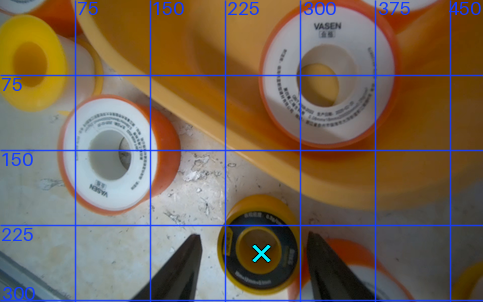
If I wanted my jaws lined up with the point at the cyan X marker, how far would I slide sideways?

0.9 cm right.

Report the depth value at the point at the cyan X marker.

11.8 cm.

